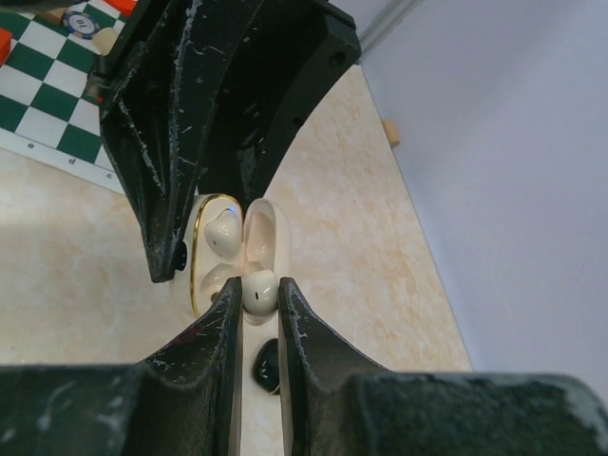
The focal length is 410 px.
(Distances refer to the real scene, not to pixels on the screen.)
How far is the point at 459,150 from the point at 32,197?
24.81 inches

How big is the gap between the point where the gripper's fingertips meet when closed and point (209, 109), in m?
0.069

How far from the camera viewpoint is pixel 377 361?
20.86 inches

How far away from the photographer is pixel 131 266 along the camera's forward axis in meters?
0.385

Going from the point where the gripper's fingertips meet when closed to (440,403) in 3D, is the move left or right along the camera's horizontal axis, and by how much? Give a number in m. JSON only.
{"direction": "right", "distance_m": 0.025}

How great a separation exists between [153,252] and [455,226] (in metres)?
0.628

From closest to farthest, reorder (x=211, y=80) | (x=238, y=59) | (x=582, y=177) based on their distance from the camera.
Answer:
(x=211, y=80) < (x=238, y=59) < (x=582, y=177)

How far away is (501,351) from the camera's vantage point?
0.645 m

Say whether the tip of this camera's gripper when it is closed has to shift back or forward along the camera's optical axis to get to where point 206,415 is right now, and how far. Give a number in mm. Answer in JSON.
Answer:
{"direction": "back", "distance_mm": 95}

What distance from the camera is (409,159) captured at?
0.788 metres

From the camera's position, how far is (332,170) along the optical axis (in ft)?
2.105

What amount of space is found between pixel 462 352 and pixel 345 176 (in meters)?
0.327

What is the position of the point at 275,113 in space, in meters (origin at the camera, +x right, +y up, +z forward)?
(-0.012, 0.048, 0.172)

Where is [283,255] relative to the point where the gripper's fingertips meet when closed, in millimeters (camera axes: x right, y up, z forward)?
(6, 11, 14)

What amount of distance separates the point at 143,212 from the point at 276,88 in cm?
7.9

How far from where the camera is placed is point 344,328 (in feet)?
1.703

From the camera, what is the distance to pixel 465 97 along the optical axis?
708 mm

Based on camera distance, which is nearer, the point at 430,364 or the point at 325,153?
the point at 430,364

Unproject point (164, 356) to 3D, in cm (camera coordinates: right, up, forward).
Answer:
(-2.7, -2.5, 7.8)

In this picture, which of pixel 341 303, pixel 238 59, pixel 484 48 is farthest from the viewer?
pixel 484 48

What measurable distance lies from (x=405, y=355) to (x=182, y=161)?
491 millimetres

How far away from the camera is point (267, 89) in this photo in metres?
0.176

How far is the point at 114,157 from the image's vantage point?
0.590ft

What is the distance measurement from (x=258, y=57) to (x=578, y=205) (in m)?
0.567

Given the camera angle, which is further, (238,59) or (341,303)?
(341,303)

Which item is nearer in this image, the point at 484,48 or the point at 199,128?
the point at 199,128

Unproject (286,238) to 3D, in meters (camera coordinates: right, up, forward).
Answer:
(-0.007, -0.004, 0.166)
